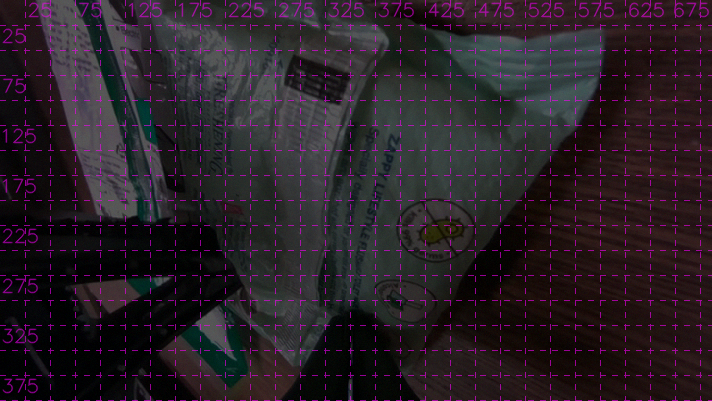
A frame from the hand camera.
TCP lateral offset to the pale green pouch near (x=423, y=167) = 1.2cm right.
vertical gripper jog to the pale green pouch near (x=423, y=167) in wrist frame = 5.0cm up.
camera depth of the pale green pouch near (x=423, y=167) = 6.2cm.
